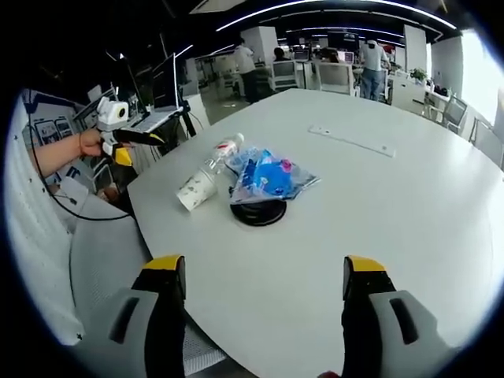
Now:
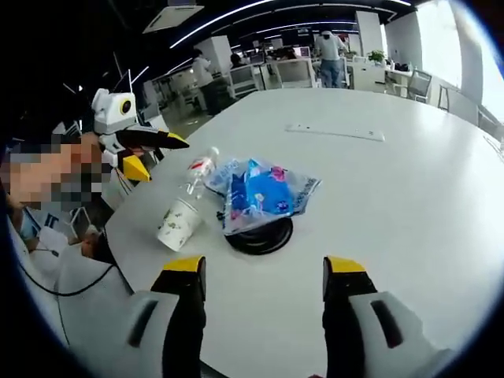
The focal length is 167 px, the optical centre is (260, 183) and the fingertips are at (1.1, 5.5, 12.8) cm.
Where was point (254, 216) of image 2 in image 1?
[253, 192]
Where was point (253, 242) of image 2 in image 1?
[251, 214]
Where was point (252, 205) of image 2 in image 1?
[254, 183]
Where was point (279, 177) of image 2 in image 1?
[286, 168]
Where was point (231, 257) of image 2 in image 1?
[231, 223]
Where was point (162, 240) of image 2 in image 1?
[180, 198]
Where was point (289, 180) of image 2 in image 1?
[293, 173]
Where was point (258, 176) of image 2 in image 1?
[269, 164]
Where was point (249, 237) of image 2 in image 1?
[249, 210]
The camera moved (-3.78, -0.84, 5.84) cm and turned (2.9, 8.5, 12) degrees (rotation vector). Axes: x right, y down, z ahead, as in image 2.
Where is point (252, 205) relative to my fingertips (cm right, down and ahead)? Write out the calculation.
Same point in image 1: (254, 183)
Lens distortion: small
Without the rotation = (254, 183) rotated by (-2.9, -8.5, -12) degrees = (230, 195)
Disparity in x = 230 - 252 = -22 px
Pixels from centre = 230 - 260 = -30 px
Depth = (focal length * move right - pixels from centre * move ahead) / disparity = (167 * (-3.78) - (-30) * 5.84) / (-22) = (-631.26 - (-175.2)) / (-22) = -456.06 / (-22) = 20.7 cm
Right of the camera = (x - centre x) * depth / focal length = (252 - 260) * 20.7 / 167 = -1.0 cm
Down from the camera = (y - centre y) * depth / focal length = (205 - 183) * 20.7 / 167 = 2.7 cm
From the fingertips = (right, down, depth) - fingertips = (-1.0, 2.7, 20.7) - (1.1, 5.5, 12.8) = (-2.1, -2.8, 7.9) cm
Between the fingers? no
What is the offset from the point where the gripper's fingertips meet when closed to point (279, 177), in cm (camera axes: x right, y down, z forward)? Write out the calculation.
Same point in image 1: (286, 168)
Lens distortion: small
Without the rotation = (286, 168) rotated by (-2.9, -8.5, -12) degrees = (258, 174)
Disparity in x = 258 - 279 = -21 px
Pixels from centre = 258 - 260 = -2 px
Depth = (focal length * move right - pixels from centre * move ahead) / disparity = (167 * (-3.78) - (-2) * 5.84) / (-21) = (-631.26 - (-11.68)) / (-21) = -619.58 / (-21) = 29.5 cm
Right of the camera = (x - centre x) * depth / focal length = (279 - 260) * 29.5 / 167 = 3.4 cm
Down from the camera = (y - centre y) * depth / focal length = (177 - 183) * 29.5 / 167 = -1.1 cm
From the fingertips = (right, down, depth) - fingertips = (3.4, -1.1, 29.5) - (1.1, 5.5, 12.8) = (2.3, -6.6, 16.7) cm
Between the fingers? no
